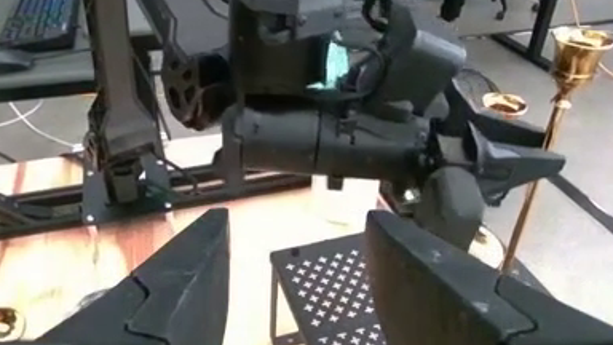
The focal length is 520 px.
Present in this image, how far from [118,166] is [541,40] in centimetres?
328.1

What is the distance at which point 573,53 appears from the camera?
314 millimetres

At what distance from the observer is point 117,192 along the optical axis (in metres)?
0.700

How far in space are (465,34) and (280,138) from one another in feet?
11.692

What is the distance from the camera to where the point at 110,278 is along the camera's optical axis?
63.4 centimetres

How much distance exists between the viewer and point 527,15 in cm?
389.6

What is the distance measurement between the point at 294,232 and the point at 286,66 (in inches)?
17.72

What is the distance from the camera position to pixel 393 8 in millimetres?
314

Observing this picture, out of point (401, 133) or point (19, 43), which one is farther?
point (19, 43)

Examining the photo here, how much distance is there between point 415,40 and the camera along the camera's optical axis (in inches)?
11.56

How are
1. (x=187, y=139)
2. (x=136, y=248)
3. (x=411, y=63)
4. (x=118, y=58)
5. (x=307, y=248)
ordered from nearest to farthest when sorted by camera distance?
(x=411, y=63) < (x=307, y=248) < (x=118, y=58) < (x=136, y=248) < (x=187, y=139)

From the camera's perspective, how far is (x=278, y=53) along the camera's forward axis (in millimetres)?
287

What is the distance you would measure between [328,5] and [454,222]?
135mm

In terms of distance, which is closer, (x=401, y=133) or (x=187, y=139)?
(x=401, y=133)

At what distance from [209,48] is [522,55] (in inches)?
136.16

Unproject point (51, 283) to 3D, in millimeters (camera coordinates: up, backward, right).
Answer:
(-138, -621, -316)

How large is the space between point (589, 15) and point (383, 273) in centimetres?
467.0

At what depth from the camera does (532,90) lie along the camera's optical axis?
9.905 ft

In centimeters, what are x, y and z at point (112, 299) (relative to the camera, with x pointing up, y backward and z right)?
(-1.6, -6.5, -2.5)

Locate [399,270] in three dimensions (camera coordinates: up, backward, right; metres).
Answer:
(-0.016, -0.089, 0.015)

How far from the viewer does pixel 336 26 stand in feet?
0.959

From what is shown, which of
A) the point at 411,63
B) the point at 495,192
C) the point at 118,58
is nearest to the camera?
the point at 411,63

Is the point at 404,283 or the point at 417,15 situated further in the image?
the point at 417,15
